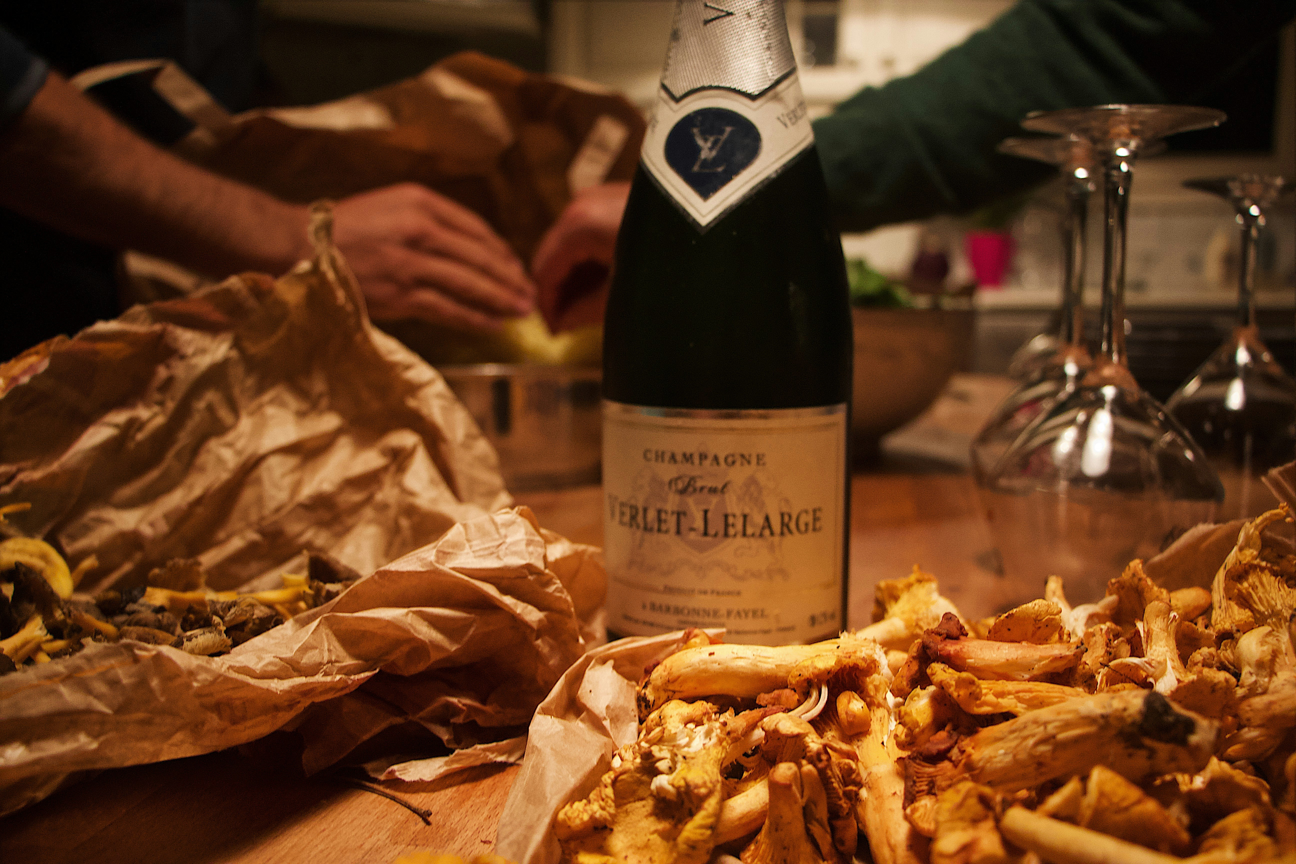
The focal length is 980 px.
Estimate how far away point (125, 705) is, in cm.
26.1
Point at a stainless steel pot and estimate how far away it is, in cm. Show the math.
Location: (535, 420)
Endpoints: (446, 365), (600, 465)
Apparent size = sqrt((600 - 446)^2 + (465 - 365)^2) = 184 px
Real size: about 10.8 cm
Depth = focal length * real size / apparent size = 980 * 10.8 / 184 = 57.5 cm
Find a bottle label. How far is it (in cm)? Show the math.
Location: (725, 520)
Endpoints: (603, 486), (841, 553)
Apparent size = sqrt((841 - 603)^2 + (553 - 486)^2) = 247 px
Real size: about 8.8 cm
Depth = focal length * real size / apparent size = 980 * 8.8 / 247 = 34.9 cm
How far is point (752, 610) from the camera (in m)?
0.348
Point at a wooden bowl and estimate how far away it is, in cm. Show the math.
Location: (902, 367)
Endpoints: (856, 459), (942, 310)
Apparent size = sqrt((942 - 856)^2 + (459 - 310)^2) = 172 px
Real size: about 11.8 cm
Depth = focal length * real size / apparent size = 980 * 11.8 / 172 = 67.2 cm
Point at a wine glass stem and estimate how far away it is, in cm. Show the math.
Location: (1116, 251)
Endpoints: (1111, 360), (1121, 145)
Apparent size = sqrt((1121 - 1111)^2 + (360 - 145)^2) = 215 px
Real size: about 8.3 cm
Depth = focal length * real size / apparent size = 980 * 8.3 / 215 = 37.8 cm
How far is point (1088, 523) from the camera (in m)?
0.397
